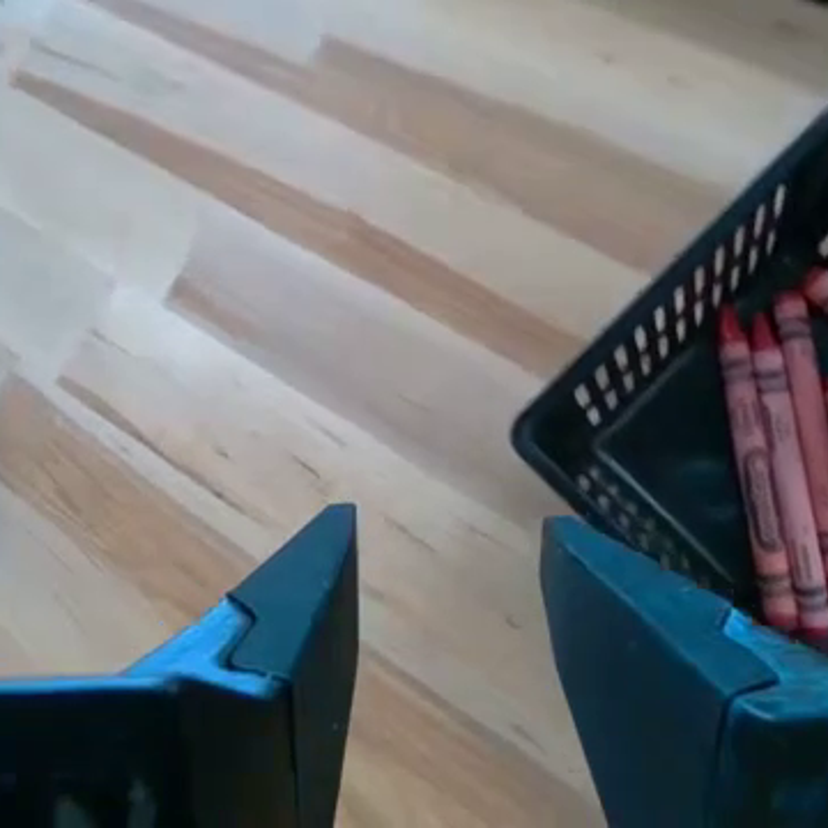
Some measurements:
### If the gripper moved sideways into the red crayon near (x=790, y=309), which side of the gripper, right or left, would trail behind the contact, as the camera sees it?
left

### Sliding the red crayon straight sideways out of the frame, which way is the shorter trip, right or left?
right

